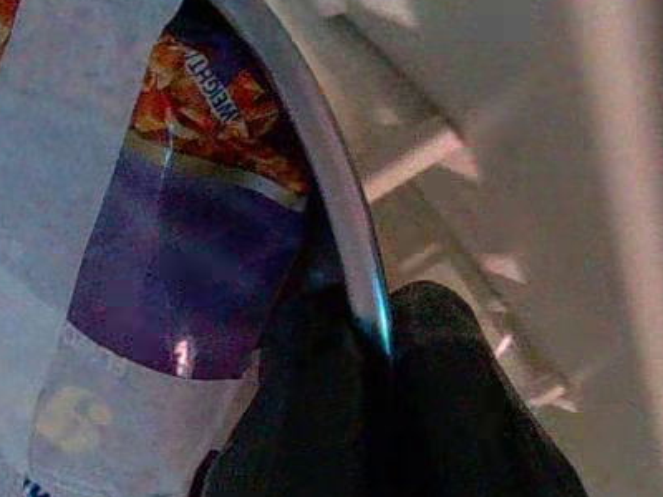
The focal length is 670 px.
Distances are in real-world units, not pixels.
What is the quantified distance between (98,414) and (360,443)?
6.4 centimetres

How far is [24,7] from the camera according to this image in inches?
4.36

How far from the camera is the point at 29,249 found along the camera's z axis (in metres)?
0.110

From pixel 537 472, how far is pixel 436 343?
2.0 cm

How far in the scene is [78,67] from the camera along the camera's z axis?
0.343ft

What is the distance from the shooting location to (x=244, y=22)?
3.84 inches

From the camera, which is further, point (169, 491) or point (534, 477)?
point (169, 491)

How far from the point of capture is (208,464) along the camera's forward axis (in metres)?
0.110

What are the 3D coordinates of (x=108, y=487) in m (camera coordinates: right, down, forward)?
(-0.039, 0.042, 0.115)

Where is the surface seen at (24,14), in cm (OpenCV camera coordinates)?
(-5.1, -3.9, 11.1)

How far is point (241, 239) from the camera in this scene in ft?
0.338

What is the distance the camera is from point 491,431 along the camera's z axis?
0.066 m

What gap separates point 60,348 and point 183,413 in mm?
23

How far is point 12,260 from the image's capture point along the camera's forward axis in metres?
0.112

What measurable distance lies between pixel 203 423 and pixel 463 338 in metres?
0.051

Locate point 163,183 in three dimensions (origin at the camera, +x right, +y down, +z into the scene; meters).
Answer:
(-0.026, -0.010, 0.102)

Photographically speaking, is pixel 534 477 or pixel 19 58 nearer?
pixel 534 477

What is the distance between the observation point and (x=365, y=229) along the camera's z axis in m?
0.090

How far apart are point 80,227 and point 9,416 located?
40 mm

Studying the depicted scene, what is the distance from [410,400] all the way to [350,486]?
0.053 feet

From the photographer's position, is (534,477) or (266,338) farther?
(266,338)
